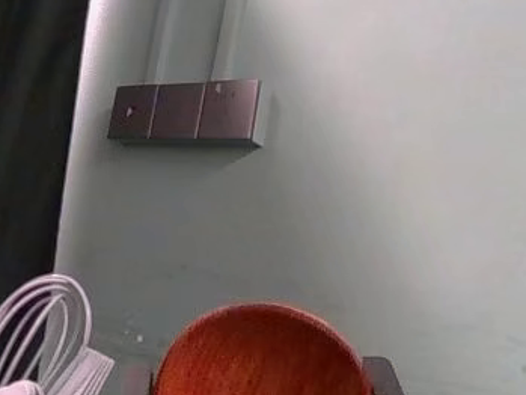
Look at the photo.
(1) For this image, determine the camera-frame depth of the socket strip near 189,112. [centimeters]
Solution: Roughly 86.1cm
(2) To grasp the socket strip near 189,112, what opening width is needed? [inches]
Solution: Roughly 3.6in
